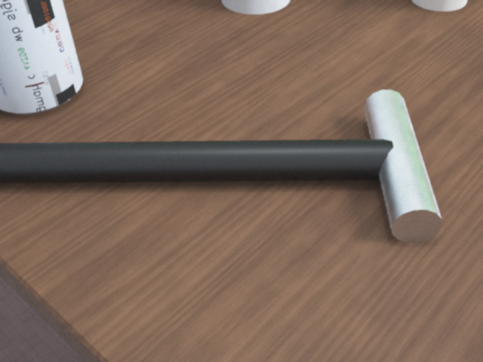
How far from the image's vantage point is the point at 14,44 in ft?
1.209

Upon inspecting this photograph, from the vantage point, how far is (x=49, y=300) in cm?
29.4

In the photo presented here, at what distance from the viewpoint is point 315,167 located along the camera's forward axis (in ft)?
1.099

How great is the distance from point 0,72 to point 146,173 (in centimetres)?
13.2

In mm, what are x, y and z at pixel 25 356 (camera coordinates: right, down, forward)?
(-466, 378, 1222)

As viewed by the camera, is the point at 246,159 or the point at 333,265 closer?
the point at 333,265

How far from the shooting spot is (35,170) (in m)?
0.342

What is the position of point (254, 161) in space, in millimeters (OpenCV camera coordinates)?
(8, -11, 336)

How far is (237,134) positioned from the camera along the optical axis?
0.388 meters

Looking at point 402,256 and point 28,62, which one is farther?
point 28,62

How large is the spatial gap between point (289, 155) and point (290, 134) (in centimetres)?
5.4

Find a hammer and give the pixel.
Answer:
(255, 164)

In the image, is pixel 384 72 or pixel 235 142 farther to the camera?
pixel 384 72

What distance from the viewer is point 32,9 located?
0.361 m

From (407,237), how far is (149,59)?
0.262 meters

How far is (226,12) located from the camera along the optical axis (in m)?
0.519

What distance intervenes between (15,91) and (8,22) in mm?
52

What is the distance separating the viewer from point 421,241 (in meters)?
0.313
